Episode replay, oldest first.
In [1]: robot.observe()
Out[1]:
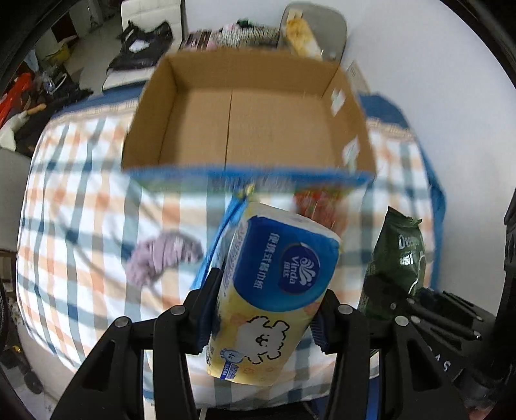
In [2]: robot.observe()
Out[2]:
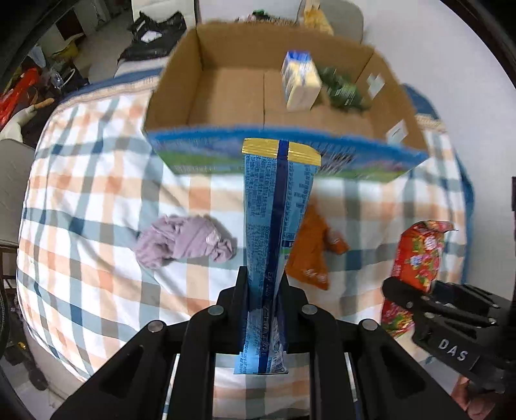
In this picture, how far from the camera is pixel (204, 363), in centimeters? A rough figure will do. About 5 cm.
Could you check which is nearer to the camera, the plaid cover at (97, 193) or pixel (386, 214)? The plaid cover at (97, 193).
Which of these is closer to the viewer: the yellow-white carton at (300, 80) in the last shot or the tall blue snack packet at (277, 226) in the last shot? The tall blue snack packet.
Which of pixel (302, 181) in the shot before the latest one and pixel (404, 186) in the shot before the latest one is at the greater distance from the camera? Pixel (404, 186) in the shot before the latest one.
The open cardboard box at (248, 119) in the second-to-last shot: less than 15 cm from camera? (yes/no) No.
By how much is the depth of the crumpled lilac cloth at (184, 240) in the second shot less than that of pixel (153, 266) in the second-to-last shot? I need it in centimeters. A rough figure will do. 4 cm.
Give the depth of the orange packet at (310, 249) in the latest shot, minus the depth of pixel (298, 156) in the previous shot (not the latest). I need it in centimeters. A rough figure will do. -11 cm.
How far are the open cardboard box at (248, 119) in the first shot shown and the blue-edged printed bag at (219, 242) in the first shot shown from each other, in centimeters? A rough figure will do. About 23 cm.
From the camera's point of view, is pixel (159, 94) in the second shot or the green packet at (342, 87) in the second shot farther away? The green packet at (342, 87) in the second shot.
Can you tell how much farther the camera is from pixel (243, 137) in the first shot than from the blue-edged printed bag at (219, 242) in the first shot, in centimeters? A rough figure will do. About 5 cm.
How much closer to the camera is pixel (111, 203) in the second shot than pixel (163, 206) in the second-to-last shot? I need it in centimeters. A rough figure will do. 6 cm.
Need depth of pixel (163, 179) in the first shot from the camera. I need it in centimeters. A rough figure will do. About 22 cm.
